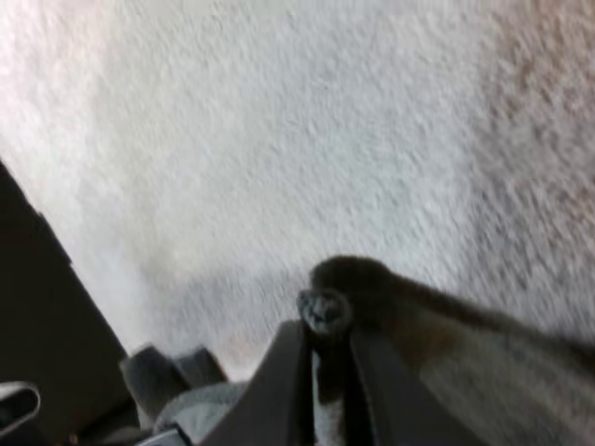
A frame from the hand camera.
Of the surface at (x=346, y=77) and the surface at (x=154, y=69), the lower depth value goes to the surface at (x=346, y=77).
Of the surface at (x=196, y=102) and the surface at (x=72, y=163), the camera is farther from the surface at (x=72, y=163).
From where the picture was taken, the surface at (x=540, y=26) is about 17 centimeters away.
